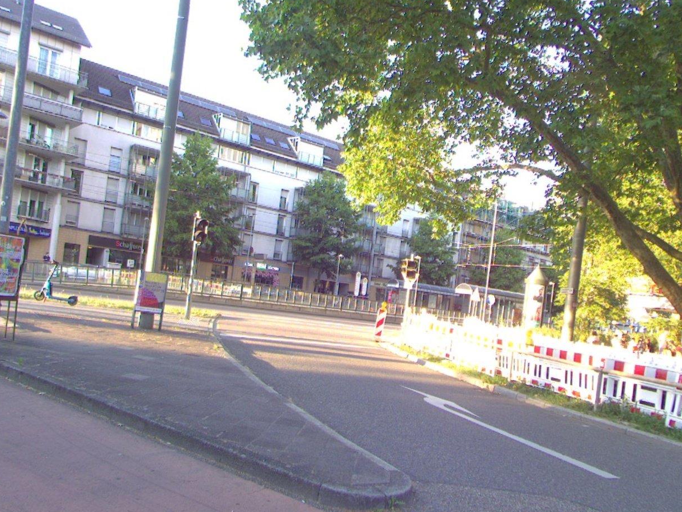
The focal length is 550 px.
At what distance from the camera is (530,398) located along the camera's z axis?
35.5ft

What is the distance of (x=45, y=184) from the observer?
4812cm

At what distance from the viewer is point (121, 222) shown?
5310 cm

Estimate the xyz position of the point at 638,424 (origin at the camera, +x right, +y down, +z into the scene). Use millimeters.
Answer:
(5105, 2781, 9276)

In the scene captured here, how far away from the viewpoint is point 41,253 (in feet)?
161

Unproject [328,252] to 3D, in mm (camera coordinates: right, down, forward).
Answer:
(-1446, -366, 63128)

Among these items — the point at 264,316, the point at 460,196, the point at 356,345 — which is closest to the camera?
the point at 356,345

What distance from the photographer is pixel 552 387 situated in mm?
11536

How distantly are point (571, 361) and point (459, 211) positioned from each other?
13413mm

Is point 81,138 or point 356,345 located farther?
point 81,138

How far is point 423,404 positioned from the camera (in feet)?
28.3

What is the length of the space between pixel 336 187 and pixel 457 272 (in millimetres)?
18155

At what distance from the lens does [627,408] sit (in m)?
9.85

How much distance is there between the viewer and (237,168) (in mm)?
59845

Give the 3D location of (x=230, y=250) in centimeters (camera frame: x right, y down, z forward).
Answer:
(-1066, -50, 5355)

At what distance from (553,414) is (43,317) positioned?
10.4m

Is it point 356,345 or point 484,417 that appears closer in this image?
point 484,417

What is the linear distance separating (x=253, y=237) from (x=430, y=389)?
171ft

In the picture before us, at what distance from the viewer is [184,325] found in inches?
635

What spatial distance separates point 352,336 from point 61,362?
14854 mm

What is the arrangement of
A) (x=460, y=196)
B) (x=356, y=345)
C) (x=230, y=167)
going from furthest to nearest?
(x=230, y=167) > (x=460, y=196) > (x=356, y=345)

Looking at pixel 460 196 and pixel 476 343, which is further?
pixel 460 196

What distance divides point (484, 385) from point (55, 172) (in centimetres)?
4747
